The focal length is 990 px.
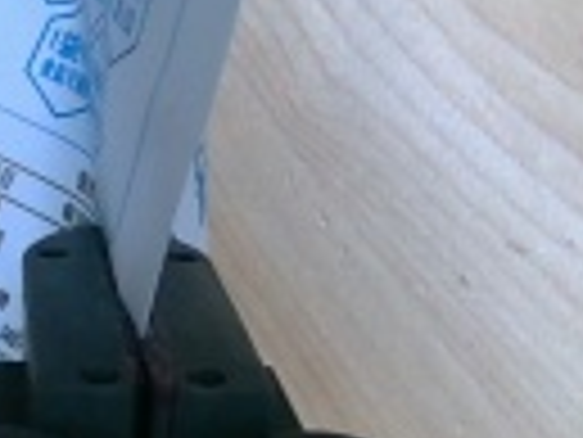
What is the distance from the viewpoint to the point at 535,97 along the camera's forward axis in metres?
0.281

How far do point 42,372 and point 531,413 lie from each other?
22.0 centimetres

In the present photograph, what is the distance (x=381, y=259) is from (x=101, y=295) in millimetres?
179

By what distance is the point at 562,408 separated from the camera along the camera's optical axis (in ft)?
0.928

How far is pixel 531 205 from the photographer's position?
281 mm

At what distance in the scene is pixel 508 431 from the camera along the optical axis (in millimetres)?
279

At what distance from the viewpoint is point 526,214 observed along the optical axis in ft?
0.921

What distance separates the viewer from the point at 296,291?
0.868ft

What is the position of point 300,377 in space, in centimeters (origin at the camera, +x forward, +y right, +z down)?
(26.5, 0.1, 4.1)

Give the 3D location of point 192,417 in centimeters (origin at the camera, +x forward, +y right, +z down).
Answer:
(8.0, -0.8, 1.6)

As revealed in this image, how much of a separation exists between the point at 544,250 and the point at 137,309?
0.199 meters

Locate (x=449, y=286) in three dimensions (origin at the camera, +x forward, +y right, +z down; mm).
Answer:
(275, 39, 18)

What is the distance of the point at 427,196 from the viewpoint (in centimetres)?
27.4

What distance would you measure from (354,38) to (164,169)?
0.171m

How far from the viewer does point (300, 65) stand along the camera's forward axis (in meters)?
0.265

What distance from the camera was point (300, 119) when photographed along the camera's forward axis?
265 millimetres

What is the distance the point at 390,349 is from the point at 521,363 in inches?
1.37

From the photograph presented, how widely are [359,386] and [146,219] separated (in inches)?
6.74
